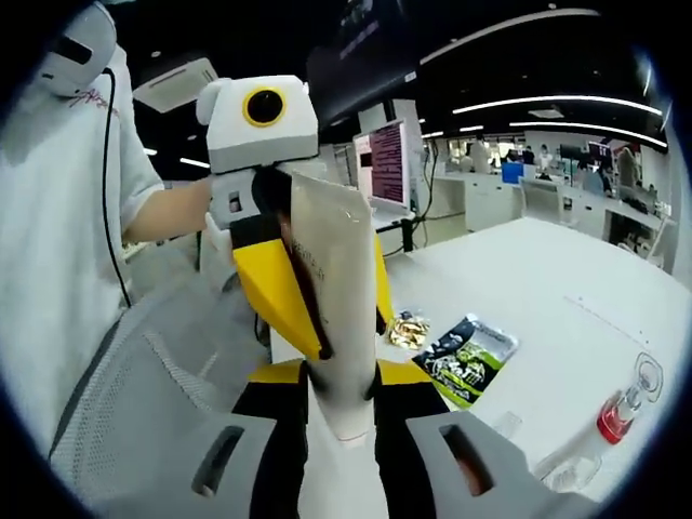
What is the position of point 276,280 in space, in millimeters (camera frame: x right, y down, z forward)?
(-23, 7, 77)

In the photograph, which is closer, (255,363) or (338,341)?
(338,341)

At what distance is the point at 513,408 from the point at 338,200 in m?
0.309

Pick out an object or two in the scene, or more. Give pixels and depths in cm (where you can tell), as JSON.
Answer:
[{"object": "red-capped bottle", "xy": [622, 411]}, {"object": "mesh chair", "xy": [141, 389]}, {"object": "white skincare tube", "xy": [341, 292], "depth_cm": 6.3}, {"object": "gold packet", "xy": [409, 330], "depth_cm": 36.1}]

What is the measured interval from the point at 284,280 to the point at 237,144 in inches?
4.03

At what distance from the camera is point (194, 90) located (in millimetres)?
1727

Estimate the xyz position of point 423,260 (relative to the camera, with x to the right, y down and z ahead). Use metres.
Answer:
(0.227, -0.002, 0.610)

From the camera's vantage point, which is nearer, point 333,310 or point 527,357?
point 333,310

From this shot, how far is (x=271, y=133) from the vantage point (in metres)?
0.126

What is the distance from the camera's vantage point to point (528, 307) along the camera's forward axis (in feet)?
1.077

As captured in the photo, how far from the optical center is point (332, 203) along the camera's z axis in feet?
0.198

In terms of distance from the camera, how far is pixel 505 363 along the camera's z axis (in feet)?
0.789

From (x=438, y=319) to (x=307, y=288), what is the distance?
0.360 m

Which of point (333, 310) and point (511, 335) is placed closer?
point (333, 310)

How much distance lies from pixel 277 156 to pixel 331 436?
0.937 feet

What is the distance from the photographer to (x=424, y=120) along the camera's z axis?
4.939 metres

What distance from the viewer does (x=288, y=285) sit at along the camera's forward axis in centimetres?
7.7

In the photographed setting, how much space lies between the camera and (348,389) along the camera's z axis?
0.081m
